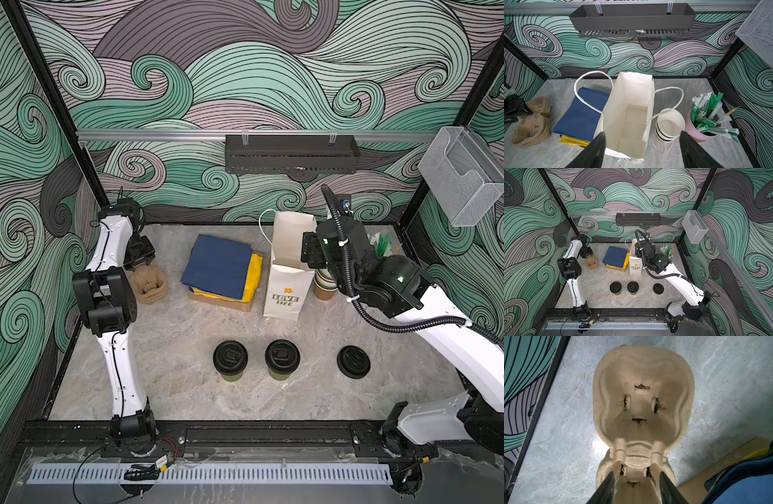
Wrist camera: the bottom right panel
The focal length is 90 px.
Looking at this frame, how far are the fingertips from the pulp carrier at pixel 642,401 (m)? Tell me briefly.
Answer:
approx 0.09 m
